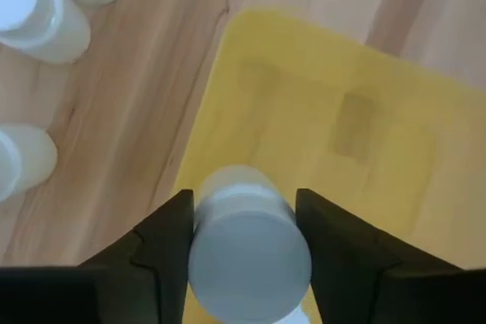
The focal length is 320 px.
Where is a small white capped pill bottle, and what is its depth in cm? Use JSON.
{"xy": [249, 244], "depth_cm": 8.5}
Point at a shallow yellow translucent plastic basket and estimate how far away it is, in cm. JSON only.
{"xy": [372, 136], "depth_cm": 22.8}
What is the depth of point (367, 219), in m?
0.233
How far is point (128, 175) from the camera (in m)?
0.216
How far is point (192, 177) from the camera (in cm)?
21.9
